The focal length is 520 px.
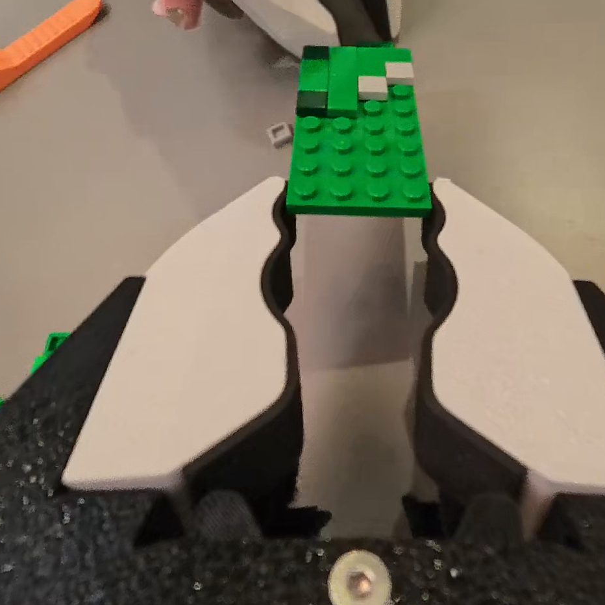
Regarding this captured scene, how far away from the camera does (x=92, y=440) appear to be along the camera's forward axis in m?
0.073

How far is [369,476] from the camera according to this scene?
148 millimetres

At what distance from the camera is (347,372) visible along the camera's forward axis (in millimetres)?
158

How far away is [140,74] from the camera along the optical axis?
22.0 cm

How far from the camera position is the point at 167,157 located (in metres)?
0.202

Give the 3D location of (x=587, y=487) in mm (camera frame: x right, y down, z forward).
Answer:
(34, 21, 63)

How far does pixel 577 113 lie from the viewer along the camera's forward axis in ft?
0.525

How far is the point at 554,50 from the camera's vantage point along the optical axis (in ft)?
0.556

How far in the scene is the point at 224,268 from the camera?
9.8 cm

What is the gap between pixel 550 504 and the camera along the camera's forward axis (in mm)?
64
